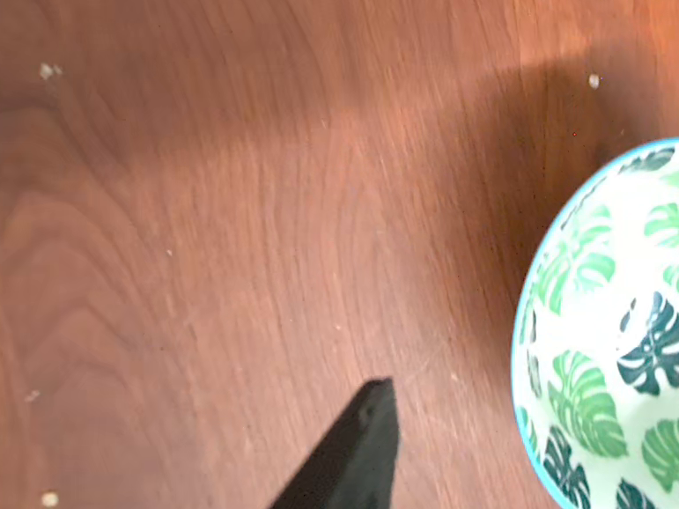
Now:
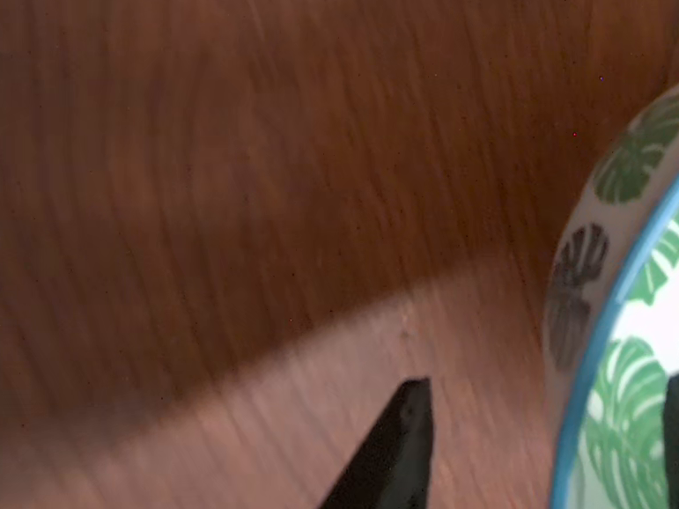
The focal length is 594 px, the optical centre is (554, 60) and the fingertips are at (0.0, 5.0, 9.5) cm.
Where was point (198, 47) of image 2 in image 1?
[360, 183]
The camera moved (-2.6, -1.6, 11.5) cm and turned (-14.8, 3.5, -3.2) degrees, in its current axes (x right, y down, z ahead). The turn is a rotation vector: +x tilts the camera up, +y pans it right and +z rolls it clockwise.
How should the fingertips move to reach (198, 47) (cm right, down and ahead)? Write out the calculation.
In image 1: (360, 183)
Lens distortion: small
Corrected for the turn = (360, 183) rotated by (14.8, -3.5, 3.2) degrees = (320, 17)
Disparity in x = 320 − 198 = 122 px
Pixels from centre = 320 − 554 = -234 px
Depth = (focal length × move right − pixels from centre × move ahead) ÷ disparity = (594 × (-2.6) − (-234) × 11.5) ÷ 122 = (-1544.4 − (-2691)) ÷ 122 = 1146.6 ÷ 122 = 9.4 cm
Right of the camera = (x − centre x) × depth ÷ focal length = (198 − 554) × 9.4 ÷ 594 = -5.6 cm
Down from the camera = (y − centre y) × depth ÷ focal length = (47 − 60) × 9.4 ÷ 594 = -0.2 cm
Offset = (right, down, depth) − fingertips = (-5.6, -0.2, 9.4) − (0.0, 5.0, 9.5) = (-5.6, -5.2, -0.1) cm
Between the fingers? no
